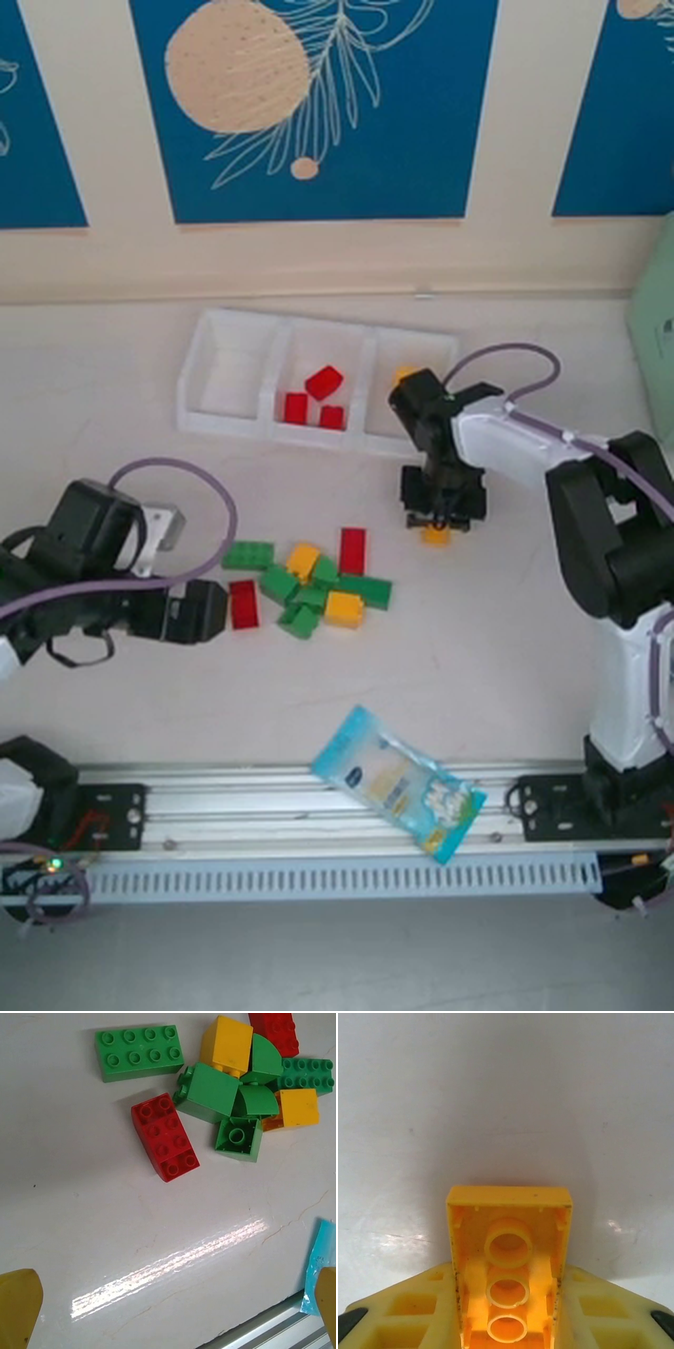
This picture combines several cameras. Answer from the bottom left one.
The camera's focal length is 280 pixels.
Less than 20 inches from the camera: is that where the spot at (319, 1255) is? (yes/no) Yes
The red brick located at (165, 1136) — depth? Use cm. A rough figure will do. 21 centimetres
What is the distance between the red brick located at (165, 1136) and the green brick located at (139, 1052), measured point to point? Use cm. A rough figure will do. 7 centimetres
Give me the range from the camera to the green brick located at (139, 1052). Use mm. 205 millimetres
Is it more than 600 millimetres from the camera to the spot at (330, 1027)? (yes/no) No
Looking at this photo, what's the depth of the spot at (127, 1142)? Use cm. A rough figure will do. 22 centimetres
